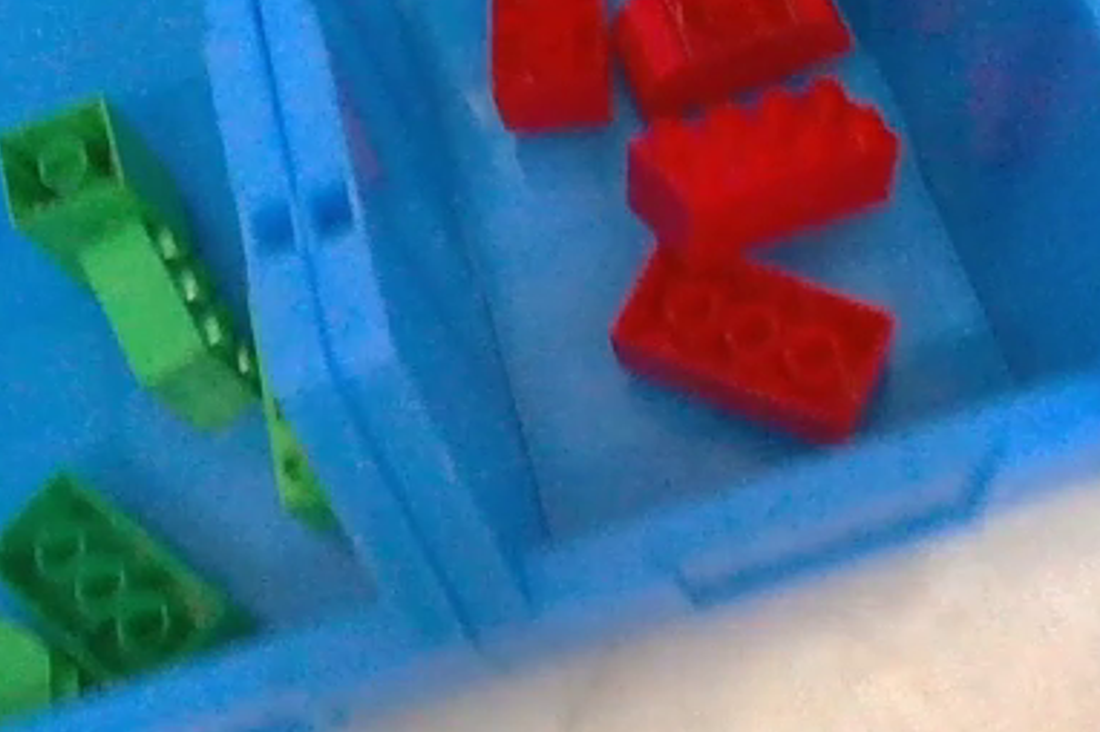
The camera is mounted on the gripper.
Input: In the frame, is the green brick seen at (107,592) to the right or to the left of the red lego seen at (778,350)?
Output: left
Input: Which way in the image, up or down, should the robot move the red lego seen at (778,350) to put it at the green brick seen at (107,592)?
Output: down
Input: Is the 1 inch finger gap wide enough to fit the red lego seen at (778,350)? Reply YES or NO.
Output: NO
